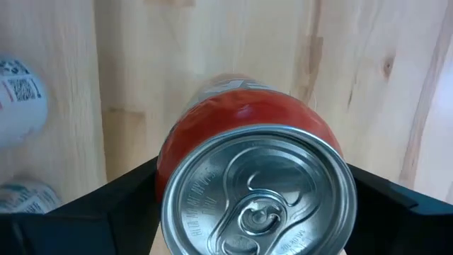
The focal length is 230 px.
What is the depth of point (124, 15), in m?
0.197
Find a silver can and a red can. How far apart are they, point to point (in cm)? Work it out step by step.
Silver can: pixel (260, 199), depth ≈ 7.2 cm
Red can: pixel (236, 103), depth ≈ 7.6 cm
Offset across the image ≈ 3.2 cm
Depth offset = 7.6 - 7.2 = 0.4 cm
Straight-line distance = √(offset across the image² + depth offset²) = √(3.2² + 0.4²) = 3.2 cm
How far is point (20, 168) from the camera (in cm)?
18.2
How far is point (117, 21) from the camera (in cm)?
19.8
